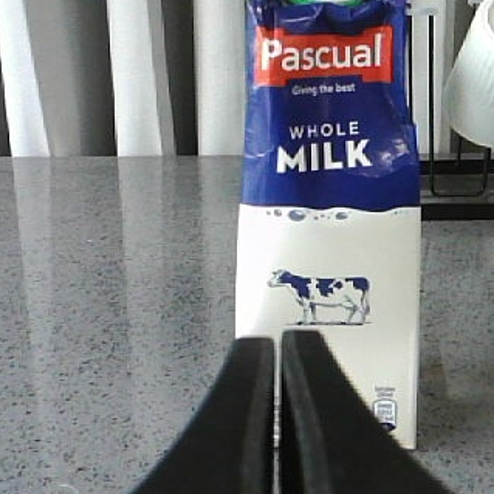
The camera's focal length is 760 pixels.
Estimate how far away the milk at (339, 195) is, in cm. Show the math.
Actual size ~ 6.5 cm
Edge pixels: (242, 193), (418, 197)
Size in pixels = sqrt((418 - 242)**2 + (197 - 193)**2) = 176 px
Depth = focal length * actual size / size in pixels = 760 * 6.5 / 176 = 28.1 cm
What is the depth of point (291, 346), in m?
0.108
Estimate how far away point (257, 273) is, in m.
0.283
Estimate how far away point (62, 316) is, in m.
0.434
